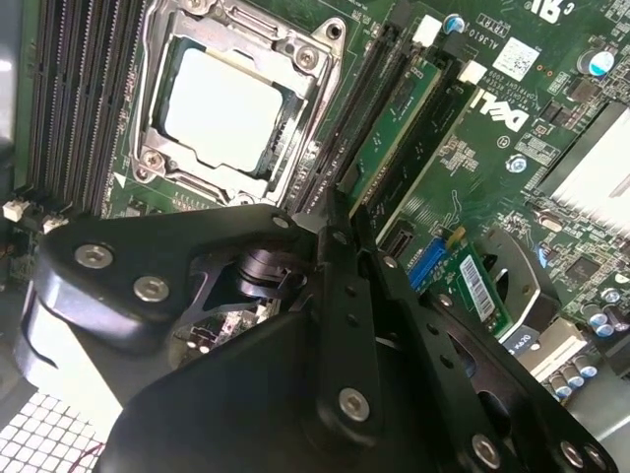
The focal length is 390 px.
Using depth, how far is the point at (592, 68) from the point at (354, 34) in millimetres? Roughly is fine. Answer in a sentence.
The distance is about 86 millimetres.

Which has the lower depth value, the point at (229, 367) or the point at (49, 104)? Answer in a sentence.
The point at (229, 367) is closest.

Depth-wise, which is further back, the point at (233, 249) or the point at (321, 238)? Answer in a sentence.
The point at (321, 238) is deeper.

